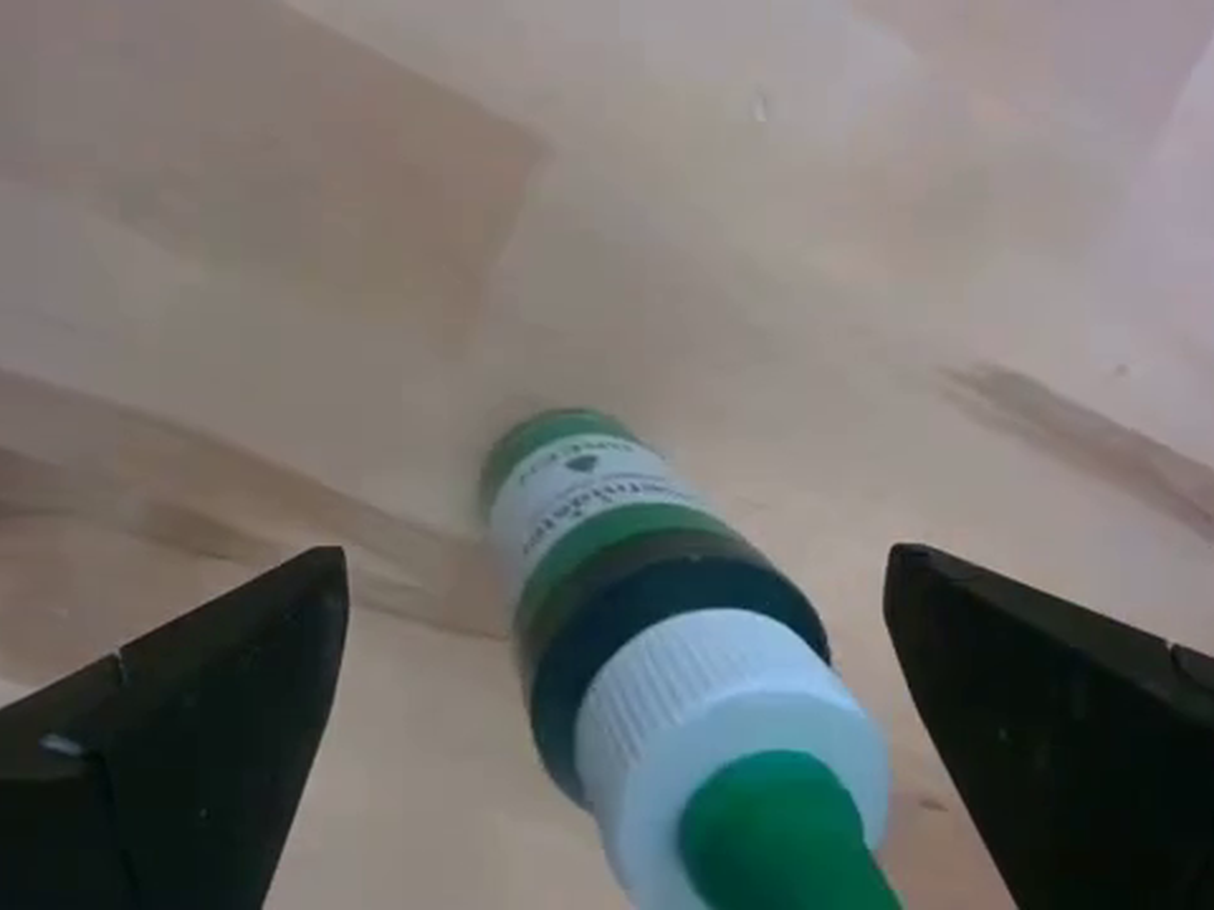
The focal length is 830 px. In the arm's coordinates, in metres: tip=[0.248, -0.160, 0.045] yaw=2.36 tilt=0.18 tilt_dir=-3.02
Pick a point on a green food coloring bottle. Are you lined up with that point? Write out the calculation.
Green food coloring bottle: pixel (646, 602)
Where the gripper would land: (639, 595)
Gap right in the picture ≈ -0.003 m
Gap up in the picture ≈ 0.004 m
Picture right, in the arm's axes = (cos(yaw), sin(yaw)) = (cos(2.36), sin(2.36)) = (-0.710, 0.704)
Picture up, in the arm's axes = (-sin(yaw), cos(yaw)) = (-0.704, -0.710)
Move = gap right × picture right + gap up × picture up = -0.003 × (-0.710, 0.704) + 0.004 × (-0.704, -0.710) = (-0.001, -0.005) m
Target = tip + move = (0.248, -0.160) + (-0.001, -0.005) = (0.247, -0.165) m
Distance to move = √((-0.001)² + (-0.005)²) = 0.005 m
Lined up (within 0.02 m)? 0.005 < 0.02, so yes
